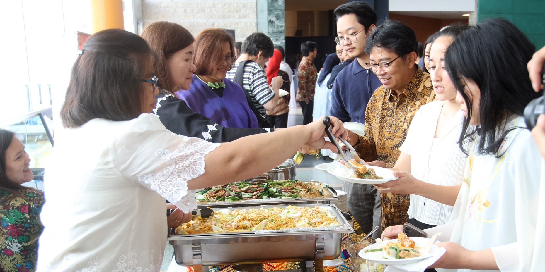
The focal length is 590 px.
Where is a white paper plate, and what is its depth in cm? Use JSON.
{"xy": [398, 261], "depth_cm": 159.2}
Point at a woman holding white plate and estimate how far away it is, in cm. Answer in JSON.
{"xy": [432, 147], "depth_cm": 221.2}
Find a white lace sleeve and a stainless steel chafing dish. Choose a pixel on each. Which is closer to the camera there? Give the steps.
White lace sleeve: at (162, 162), depth: about 161.2 cm
Stainless steel chafing dish: at (273, 200), depth: about 239.6 cm
Comparison: 161.2 < 239.6
Closer: white lace sleeve
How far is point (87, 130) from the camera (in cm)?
165.6
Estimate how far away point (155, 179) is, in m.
1.617
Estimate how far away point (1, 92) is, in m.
2.924
